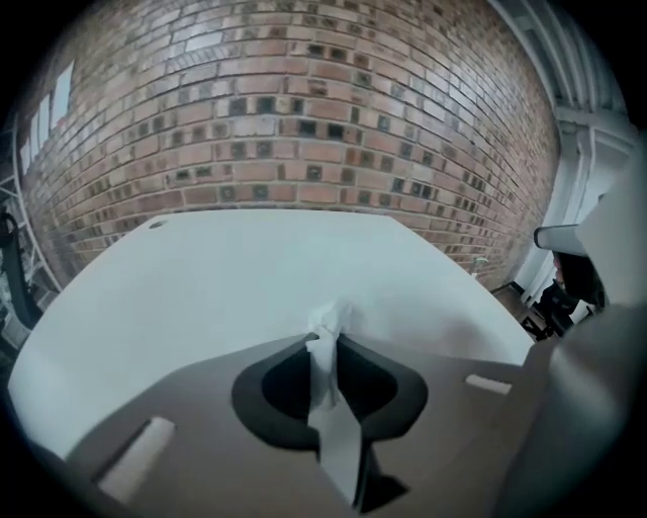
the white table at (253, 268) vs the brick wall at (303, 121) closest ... the white table
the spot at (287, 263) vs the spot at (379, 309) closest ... the spot at (379, 309)
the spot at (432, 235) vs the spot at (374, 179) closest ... the spot at (374, 179)
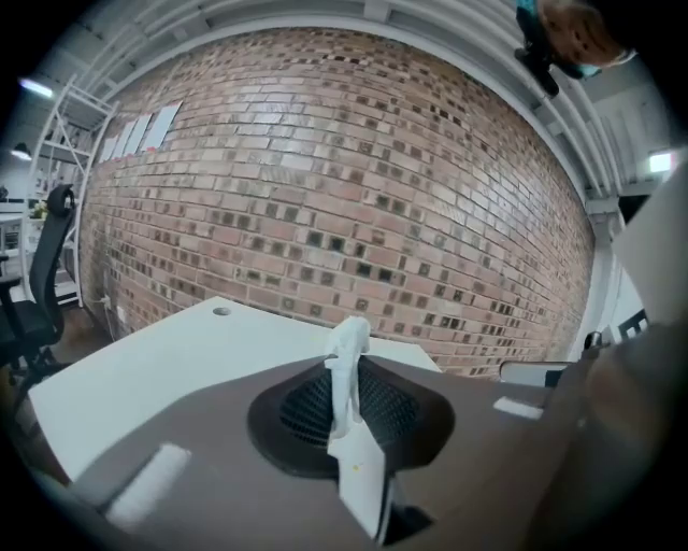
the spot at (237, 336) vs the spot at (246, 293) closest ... the spot at (237, 336)
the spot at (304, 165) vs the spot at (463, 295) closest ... the spot at (304, 165)
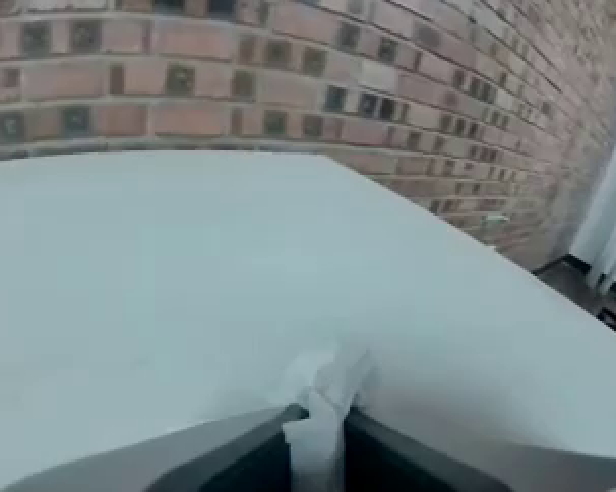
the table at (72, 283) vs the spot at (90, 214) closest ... the table at (72, 283)
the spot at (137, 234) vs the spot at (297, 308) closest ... the spot at (297, 308)
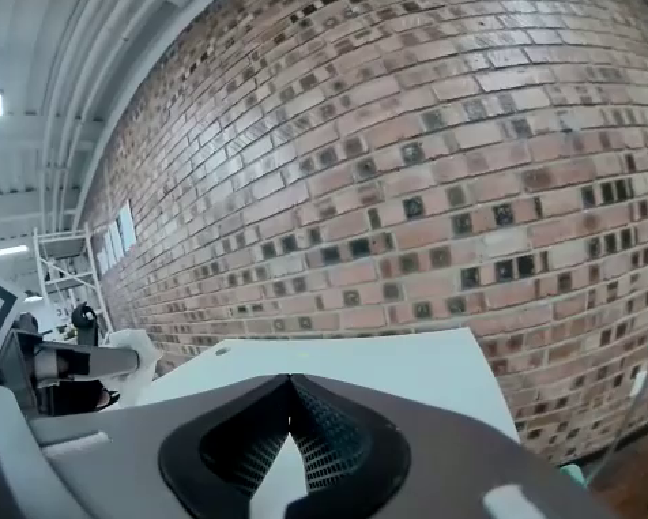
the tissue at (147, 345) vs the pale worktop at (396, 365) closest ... the tissue
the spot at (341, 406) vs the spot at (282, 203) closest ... the spot at (341, 406)
